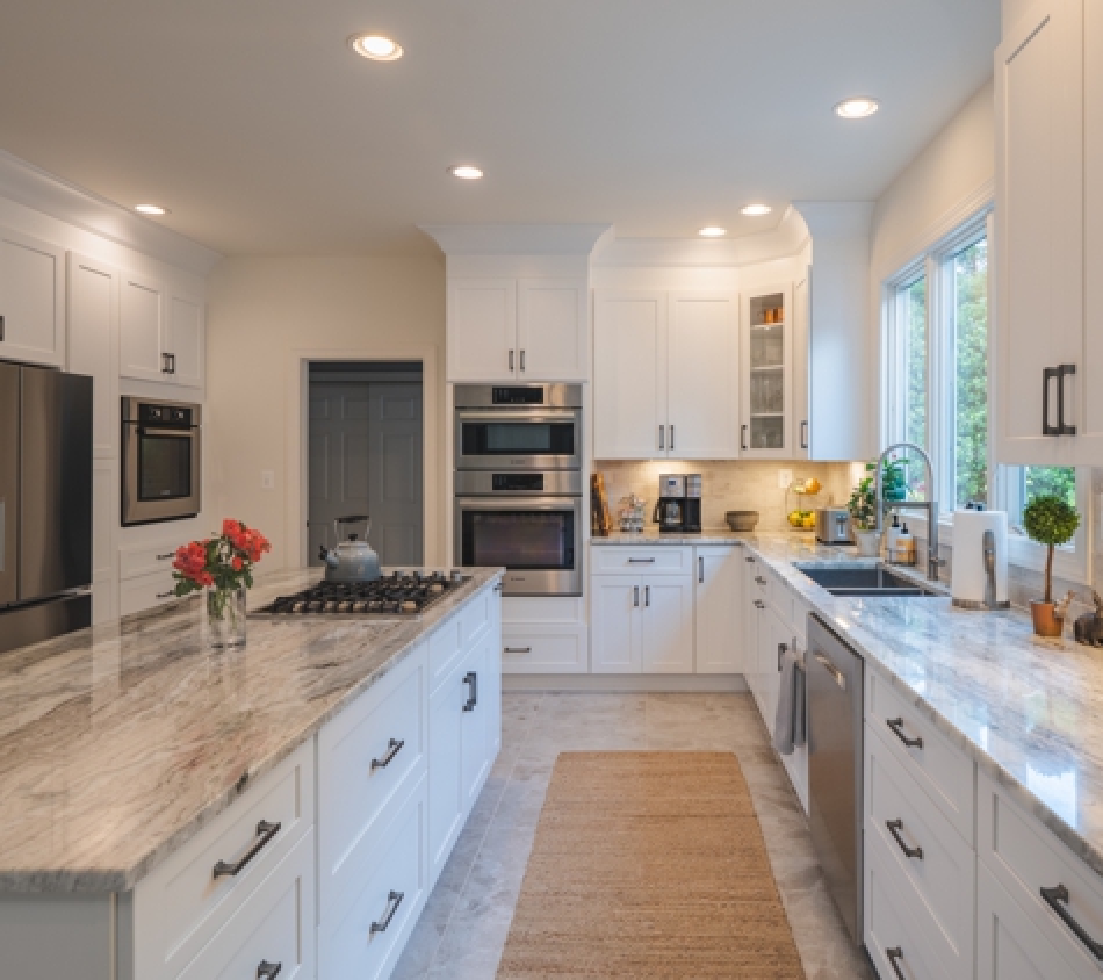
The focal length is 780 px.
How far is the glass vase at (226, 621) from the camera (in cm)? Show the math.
Edges: (226, 589), (226, 647)
Physical size ≈ 13.5 cm
Apparent size = 647 - 589 = 58 px
Depth = focal length * physical size / apparent size = 780 * 13.5 / 58 = 181.6 cm
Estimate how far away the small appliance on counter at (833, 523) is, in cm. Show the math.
Edges: (815, 527), (851, 527)
Physical size ≈ 18.8 cm
Apparent size = 851 - 815 = 36 px
Depth = focal length * physical size / apparent size = 780 * 18.8 / 36 = 407.3 cm
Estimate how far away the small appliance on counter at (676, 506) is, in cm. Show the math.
Edges: (678, 473), (678, 532)
Physical size ≈ 35.0 cm
Apparent size = 532 - 473 = 59 px
Depth = focal length * physical size / apparent size = 780 * 35.0 / 59 = 462.7 cm
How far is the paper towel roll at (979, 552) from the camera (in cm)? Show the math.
Edges: (980, 510), (979, 608)
Physical size ≈ 28.2 cm
Apparent size = sqrt((980 - 979)^2 + (608 - 510)^2) = 98 px
Depth = focal length * physical size / apparent size = 780 * 28.2 / 98 = 224.4 cm
